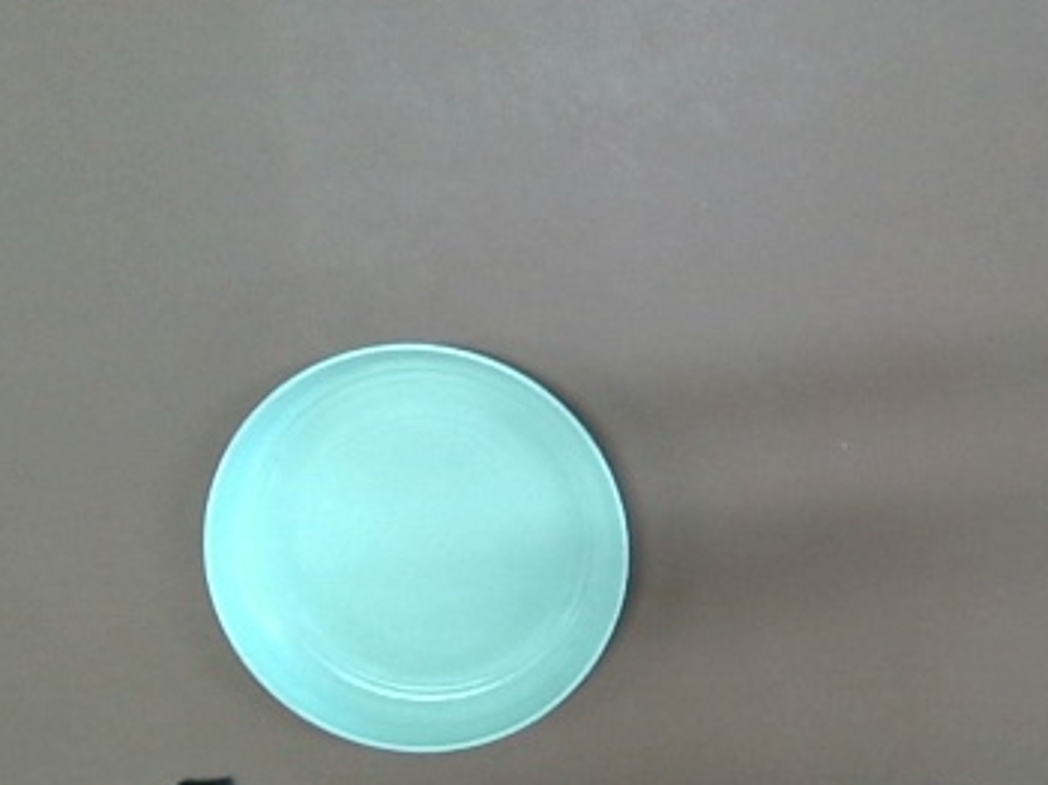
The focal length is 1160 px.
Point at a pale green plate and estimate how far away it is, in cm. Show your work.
Position in the image: (414, 546)
Opposite edges: (205, 549), (630, 549)
Span in pixels = 630 − 205 = 425 px
Actual span ≈ 19.9 cm
Depth = focal length × actual span / span in pixels = 1160 × 19.9 / 425 = 54.3 cm
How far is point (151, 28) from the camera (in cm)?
52.7
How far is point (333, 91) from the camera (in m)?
0.531
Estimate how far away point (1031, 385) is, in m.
0.553
